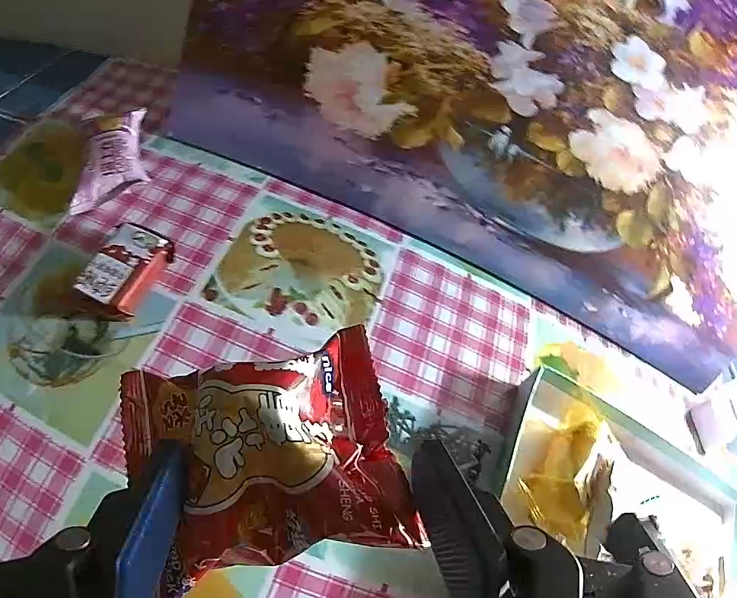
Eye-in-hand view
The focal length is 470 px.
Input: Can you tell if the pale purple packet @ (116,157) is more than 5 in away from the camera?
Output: Yes
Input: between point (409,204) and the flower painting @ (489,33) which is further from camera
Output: Point (409,204)
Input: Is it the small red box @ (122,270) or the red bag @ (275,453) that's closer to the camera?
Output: The red bag
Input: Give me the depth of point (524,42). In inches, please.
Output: 11.1 in
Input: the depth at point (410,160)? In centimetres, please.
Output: 35.3 cm
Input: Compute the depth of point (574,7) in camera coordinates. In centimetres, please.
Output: 25.8 cm
